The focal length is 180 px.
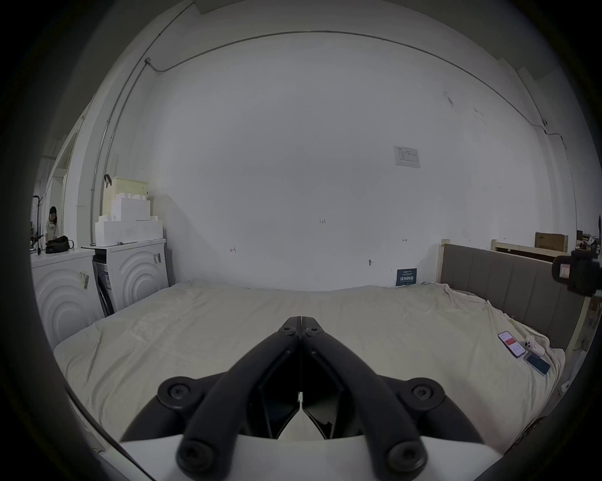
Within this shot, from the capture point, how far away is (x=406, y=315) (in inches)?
27.71

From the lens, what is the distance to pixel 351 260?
3.878 feet

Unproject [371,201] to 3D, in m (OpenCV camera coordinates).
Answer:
(0.480, -0.275, 1.142)

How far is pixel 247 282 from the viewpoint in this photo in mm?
1236

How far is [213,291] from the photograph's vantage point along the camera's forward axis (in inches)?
40.77

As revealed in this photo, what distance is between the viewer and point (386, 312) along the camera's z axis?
0.757 meters

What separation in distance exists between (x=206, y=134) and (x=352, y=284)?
5.418ft

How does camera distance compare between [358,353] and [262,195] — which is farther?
[262,195]

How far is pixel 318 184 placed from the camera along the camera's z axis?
115.4 cm

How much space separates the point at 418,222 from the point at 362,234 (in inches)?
18.36

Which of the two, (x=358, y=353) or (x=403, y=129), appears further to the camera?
(x=403, y=129)

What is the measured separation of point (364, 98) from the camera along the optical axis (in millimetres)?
1063

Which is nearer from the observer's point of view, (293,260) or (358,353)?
(358,353)

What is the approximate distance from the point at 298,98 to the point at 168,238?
158.0cm

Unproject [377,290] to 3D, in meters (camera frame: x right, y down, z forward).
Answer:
(0.496, 0.325, 1.066)

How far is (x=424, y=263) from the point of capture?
1.149 meters

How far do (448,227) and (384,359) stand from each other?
4.069 ft

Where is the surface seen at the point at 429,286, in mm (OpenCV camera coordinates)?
(893, 317, 1011)

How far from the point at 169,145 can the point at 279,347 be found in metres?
1.895

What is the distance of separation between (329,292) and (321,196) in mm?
635

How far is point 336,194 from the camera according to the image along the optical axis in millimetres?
1153
